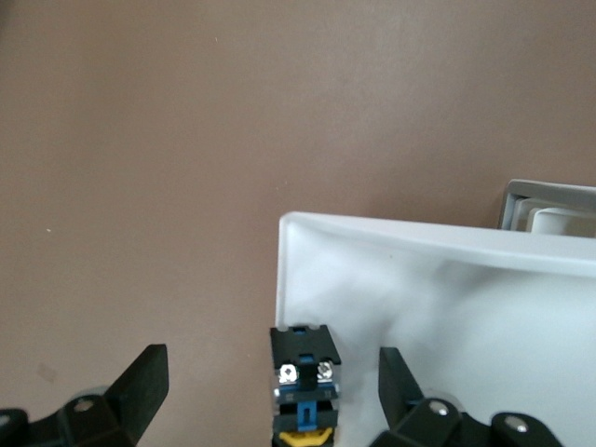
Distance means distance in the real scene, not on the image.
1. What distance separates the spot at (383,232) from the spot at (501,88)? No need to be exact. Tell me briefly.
Close to 280 mm.
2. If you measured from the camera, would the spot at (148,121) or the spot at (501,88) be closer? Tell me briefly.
The spot at (501,88) is closer to the camera.
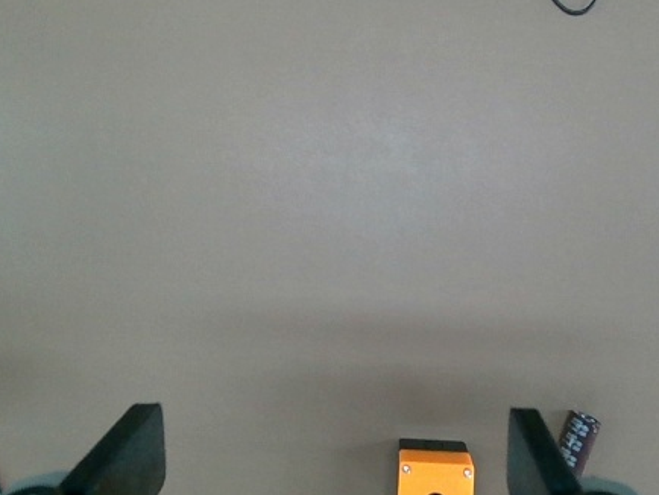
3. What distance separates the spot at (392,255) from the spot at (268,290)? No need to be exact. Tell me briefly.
Close to 138 mm.
